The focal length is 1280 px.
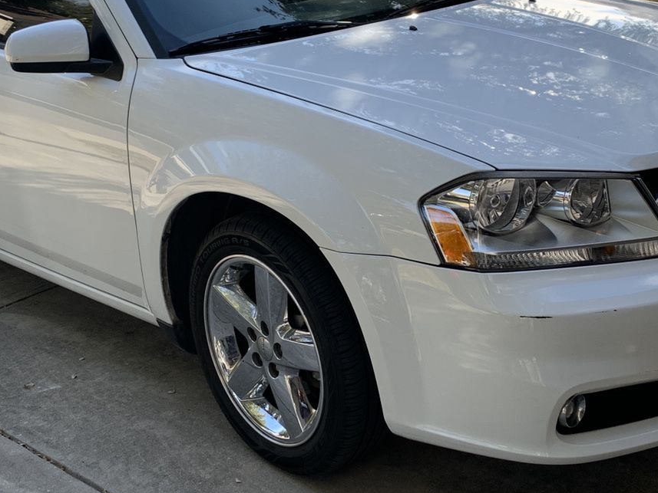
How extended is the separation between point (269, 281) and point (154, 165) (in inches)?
21.9

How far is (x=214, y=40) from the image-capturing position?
13.4ft

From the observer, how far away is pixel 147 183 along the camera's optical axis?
4.00m

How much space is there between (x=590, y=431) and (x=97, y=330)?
2336mm

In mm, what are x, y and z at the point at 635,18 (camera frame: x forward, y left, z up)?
(4416, -1065, 793)

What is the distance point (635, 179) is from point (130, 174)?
1624mm

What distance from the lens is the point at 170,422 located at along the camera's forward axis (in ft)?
14.2

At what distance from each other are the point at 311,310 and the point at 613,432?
2.87ft

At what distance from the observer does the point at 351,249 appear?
340 cm

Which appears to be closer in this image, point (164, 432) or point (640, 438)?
point (640, 438)

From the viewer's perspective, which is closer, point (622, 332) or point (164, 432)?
point (622, 332)

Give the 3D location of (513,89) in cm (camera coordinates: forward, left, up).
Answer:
(364, -53, 45)

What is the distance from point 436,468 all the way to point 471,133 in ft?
3.86

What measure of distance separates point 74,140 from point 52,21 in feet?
1.29

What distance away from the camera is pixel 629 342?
3.18 m

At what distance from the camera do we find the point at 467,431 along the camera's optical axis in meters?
3.34

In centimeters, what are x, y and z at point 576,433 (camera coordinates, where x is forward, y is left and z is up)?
(333, -64, -49)

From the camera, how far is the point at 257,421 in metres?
3.99

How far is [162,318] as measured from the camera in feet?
13.8

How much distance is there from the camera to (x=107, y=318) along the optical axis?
16.9 feet

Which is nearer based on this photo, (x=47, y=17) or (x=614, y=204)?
(x=614, y=204)
